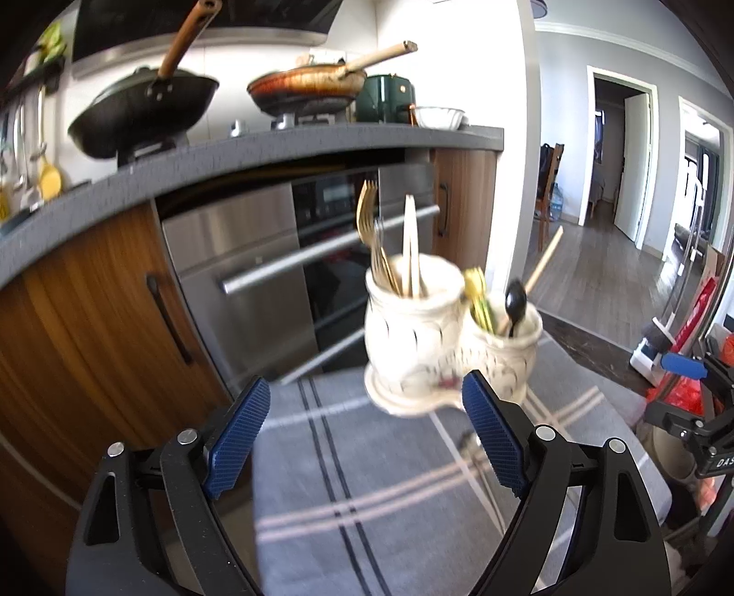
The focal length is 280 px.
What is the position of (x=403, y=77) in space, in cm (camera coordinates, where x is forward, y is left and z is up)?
(83.8, -14.2, 88.0)

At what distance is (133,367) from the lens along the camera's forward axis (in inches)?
11.37

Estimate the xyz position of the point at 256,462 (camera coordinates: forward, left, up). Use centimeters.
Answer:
(24.2, 11.4, -16.4)

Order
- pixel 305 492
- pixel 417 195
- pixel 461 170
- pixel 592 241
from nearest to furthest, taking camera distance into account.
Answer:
1. pixel 305 492
2. pixel 417 195
3. pixel 461 170
4. pixel 592 241

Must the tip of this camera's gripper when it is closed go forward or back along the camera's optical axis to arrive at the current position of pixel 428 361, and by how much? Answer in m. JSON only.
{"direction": "forward", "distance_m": 0.096}

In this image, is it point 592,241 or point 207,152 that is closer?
point 207,152

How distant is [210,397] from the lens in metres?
0.406

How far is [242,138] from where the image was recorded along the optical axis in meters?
0.278

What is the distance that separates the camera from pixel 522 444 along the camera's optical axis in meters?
0.066

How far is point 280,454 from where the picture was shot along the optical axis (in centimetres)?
25.1

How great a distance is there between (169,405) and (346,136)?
509 mm

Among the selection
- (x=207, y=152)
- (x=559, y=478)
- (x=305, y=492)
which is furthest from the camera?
(x=207, y=152)

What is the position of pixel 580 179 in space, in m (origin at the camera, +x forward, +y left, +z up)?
(2.330, -2.455, 1.417)

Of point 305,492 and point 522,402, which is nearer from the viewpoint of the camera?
point 305,492

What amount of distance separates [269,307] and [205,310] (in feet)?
0.363

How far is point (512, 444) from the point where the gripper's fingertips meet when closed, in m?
0.077

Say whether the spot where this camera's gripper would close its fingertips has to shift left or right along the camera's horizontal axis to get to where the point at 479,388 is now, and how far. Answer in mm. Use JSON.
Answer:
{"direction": "right", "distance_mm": 43}

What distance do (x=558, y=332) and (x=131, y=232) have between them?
147.6cm

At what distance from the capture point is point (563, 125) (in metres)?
2.135

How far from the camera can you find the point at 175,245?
29.4 cm

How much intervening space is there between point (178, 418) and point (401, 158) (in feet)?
2.376

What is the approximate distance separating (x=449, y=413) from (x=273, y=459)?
0.195 meters

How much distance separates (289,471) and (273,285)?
285mm

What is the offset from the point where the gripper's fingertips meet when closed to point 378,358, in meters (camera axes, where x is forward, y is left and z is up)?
(0.117, -0.010, -0.015)

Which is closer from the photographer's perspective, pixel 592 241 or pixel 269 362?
pixel 269 362

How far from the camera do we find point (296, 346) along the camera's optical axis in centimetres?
51.7

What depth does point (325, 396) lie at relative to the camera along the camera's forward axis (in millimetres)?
316
